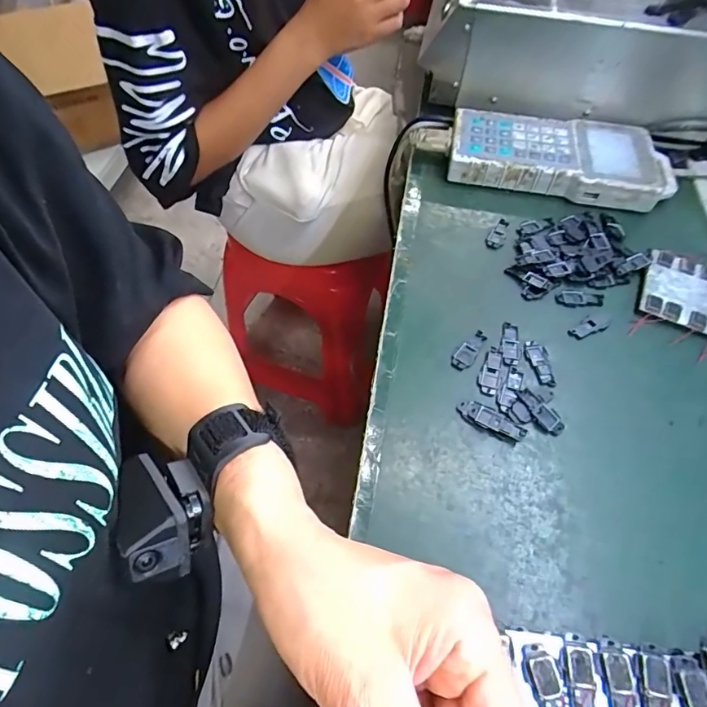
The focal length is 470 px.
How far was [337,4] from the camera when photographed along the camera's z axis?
0.528m

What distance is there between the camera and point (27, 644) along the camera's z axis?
0.177 meters

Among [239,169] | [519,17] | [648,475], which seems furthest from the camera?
[239,169]

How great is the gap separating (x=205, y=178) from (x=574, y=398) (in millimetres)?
553

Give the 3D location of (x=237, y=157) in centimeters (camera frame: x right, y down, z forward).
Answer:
(-16.2, -27.3, 66.1)

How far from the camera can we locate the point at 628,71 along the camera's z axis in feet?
1.561

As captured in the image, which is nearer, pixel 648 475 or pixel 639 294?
pixel 648 475

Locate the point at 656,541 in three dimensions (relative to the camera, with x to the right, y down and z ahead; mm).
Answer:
(191, 118, 298)

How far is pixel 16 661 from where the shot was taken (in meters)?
0.173

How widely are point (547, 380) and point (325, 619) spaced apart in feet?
0.843

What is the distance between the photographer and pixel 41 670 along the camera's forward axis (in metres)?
0.183

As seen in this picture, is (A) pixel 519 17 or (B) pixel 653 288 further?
(A) pixel 519 17

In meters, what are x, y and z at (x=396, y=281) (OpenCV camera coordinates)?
(0.037, -0.063, 0.415)

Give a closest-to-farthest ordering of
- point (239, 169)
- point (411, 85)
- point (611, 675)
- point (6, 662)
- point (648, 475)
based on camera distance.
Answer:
1. point (6, 662)
2. point (611, 675)
3. point (648, 475)
4. point (411, 85)
5. point (239, 169)

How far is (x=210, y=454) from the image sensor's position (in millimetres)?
231

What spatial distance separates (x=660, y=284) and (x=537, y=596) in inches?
11.32

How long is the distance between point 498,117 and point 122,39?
1.305ft

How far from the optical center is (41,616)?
0.596 ft

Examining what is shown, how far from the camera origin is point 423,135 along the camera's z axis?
1.600 feet

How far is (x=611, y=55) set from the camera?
1.529 ft

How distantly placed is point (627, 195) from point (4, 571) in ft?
1.746

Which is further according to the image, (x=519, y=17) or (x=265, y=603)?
(x=519, y=17)
